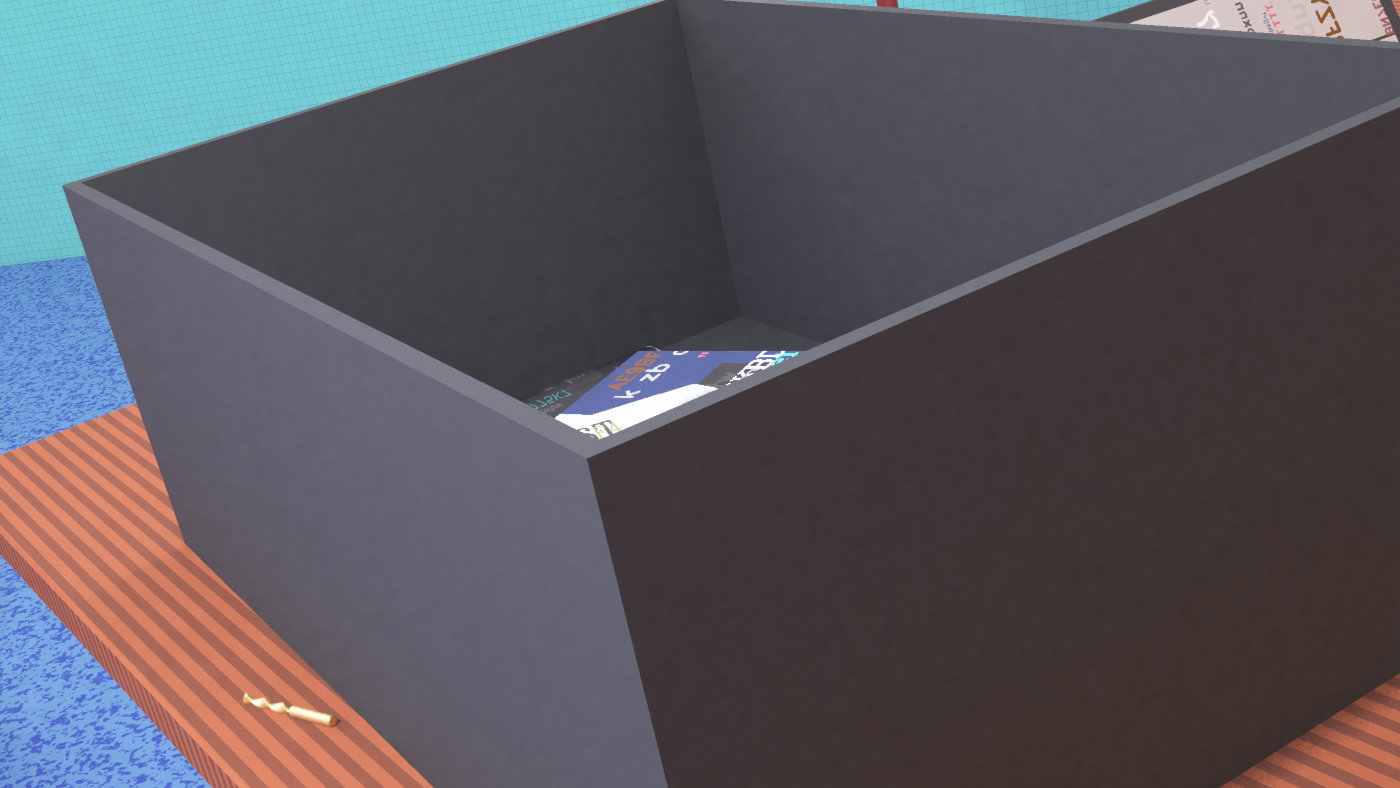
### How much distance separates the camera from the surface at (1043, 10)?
3.69 meters

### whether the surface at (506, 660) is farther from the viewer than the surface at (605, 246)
no

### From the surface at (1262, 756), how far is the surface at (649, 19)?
0.64 meters

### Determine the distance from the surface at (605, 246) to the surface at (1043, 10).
2.73 meters

